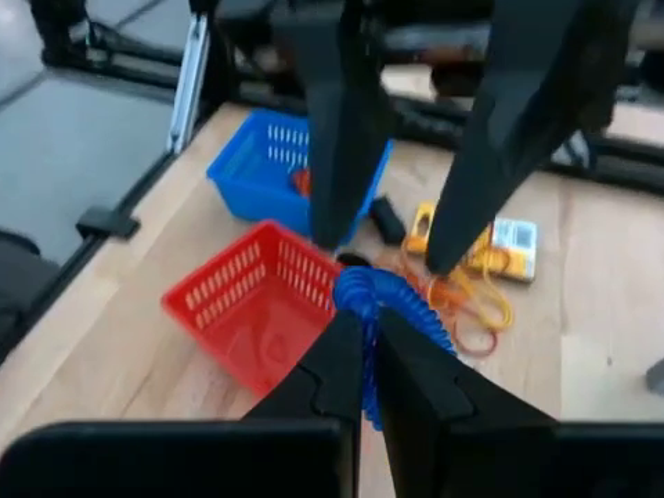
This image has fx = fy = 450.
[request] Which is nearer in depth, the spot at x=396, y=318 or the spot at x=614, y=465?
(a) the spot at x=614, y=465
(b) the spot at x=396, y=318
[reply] a
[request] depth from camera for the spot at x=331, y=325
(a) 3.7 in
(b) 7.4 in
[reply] a
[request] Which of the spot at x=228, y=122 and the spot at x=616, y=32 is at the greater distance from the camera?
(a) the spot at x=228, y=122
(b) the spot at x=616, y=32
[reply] a
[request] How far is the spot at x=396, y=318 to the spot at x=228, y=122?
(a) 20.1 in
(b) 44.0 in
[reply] a
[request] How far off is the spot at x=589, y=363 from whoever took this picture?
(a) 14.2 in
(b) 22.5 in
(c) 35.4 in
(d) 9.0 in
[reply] a
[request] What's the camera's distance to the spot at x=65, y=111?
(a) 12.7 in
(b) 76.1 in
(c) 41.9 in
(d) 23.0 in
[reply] b
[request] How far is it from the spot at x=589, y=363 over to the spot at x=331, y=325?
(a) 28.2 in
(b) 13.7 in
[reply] b
